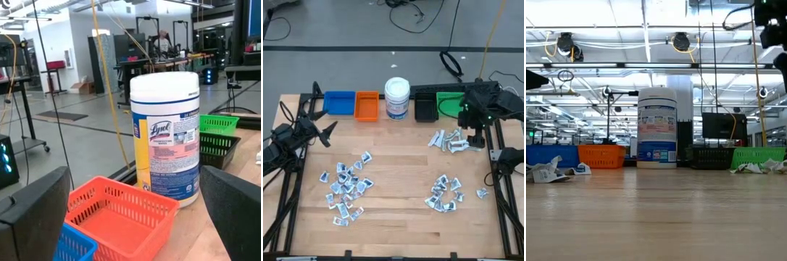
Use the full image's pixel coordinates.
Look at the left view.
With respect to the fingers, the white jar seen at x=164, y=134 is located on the right.
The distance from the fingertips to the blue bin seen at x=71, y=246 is 8.2 inches.
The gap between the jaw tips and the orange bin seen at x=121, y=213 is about 11.5 inches.
